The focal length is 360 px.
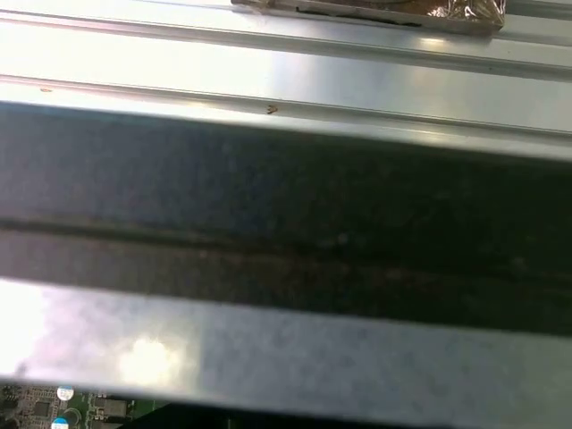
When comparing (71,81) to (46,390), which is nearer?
(46,390)

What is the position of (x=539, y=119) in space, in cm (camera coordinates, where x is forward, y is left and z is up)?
(20.5, -15.0, 5.8)

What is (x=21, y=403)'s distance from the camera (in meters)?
0.16

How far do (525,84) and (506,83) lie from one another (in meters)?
0.01

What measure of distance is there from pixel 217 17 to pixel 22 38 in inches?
4.51

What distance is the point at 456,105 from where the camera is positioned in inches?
8.15

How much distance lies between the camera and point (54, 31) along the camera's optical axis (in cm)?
20.7

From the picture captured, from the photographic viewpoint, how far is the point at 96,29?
20.9 centimetres

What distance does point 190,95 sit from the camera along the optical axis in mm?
207

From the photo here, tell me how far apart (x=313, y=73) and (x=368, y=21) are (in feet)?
0.15

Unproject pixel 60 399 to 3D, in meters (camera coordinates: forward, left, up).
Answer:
(0.164, 0.105, -0.085)

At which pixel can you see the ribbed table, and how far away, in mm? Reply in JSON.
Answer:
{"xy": [286, 63], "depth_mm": 209}

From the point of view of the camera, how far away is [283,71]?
20.9 centimetres

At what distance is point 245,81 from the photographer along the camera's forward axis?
0.682ft

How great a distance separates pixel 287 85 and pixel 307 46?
27 mm

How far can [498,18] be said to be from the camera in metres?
0.20

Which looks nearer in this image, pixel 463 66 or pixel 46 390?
pixel 46 390

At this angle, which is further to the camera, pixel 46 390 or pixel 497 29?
pixel 497 29
